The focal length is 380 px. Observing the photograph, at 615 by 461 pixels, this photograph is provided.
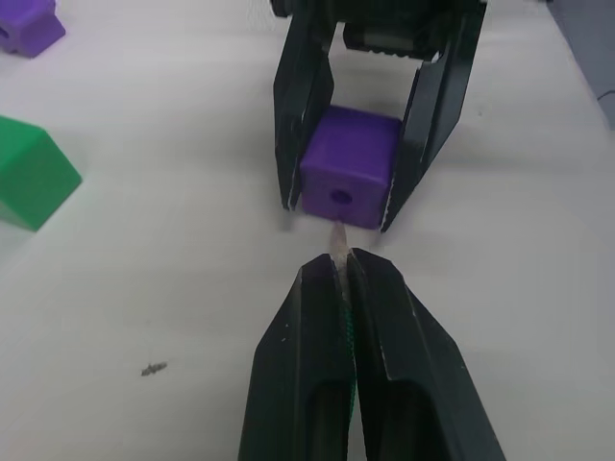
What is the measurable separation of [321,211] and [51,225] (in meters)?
0.117

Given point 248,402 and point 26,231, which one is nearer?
point 248,402

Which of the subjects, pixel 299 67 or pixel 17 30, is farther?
pixel 17 30

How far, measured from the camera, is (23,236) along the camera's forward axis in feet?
0.523

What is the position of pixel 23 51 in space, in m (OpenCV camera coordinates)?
(-0.169, -0.106, 0.221)

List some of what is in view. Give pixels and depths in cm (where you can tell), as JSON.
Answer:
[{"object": "lace", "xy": [338, 238]}, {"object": "purple block", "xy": [350, 178], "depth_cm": 12.8}]

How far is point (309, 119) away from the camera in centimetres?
12.8

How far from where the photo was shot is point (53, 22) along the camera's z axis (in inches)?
8.94

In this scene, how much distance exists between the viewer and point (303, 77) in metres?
0.125

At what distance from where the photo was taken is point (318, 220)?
0.494ft

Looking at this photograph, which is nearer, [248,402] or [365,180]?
[248,402]

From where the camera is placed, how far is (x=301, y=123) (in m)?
0.124

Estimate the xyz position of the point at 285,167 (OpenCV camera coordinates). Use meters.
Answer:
(-0.008, -0.022, 0.135)

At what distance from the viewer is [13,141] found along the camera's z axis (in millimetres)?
141

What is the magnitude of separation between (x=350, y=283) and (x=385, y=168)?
0.056 m

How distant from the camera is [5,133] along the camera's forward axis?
0.144 metres
